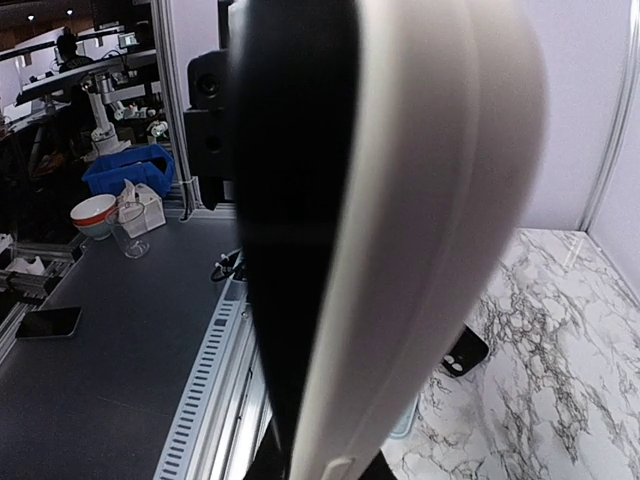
Of point (84,403) and point (535,436), the one farther from the camera is point (84,403).
Of point (246,454) and point (189,241), the one farther from the camera is point (189,241).
Of point (553,432) and point (184,203), the one farther from the camera is point (184,203).
The camera sees point (534,262) at a depth of 610 mm.
Point (189,241) and point (534,262) are 725 mm apart.
Measured in 3D, the distance from point (184,203) to point (246,454) is 597 mm.
The straight-line distance between point (84,403) and point (535,436) is 609 mm.
